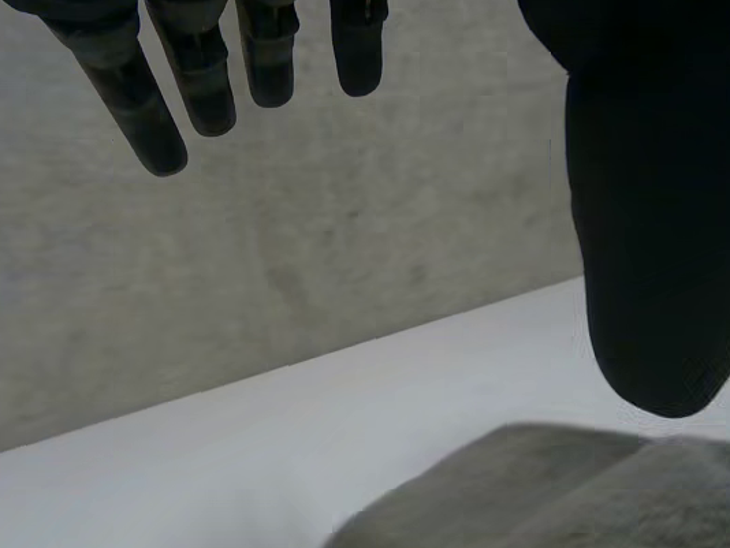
Depth-wise, which is further back, the point at 56,435 or the point at 460,398? Answer in a sentence. -> Of the point at 56,435 and the point at 460,398, the one sitting further away is the point at 56,435.
So how far away from us is the point at 101,304 in this picture? Answer in a sentence. -> The camera is separated from the point at 101,304 by 0.594 meters.
I need to know: is the point at 551,79 over 0.5 meters from the camera? True or false? -> true
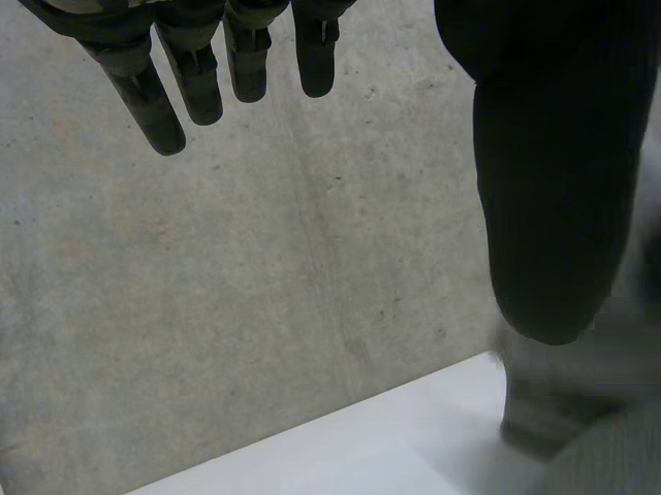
So how far away from us is the point at 322,183 in this picture? Answer in a sentence. -> The camera is separated from the point at 322,183 by 0.753 meters.
I need to know: is the point at 411,229 over 0.58 meters from the camera? True or false? -> true
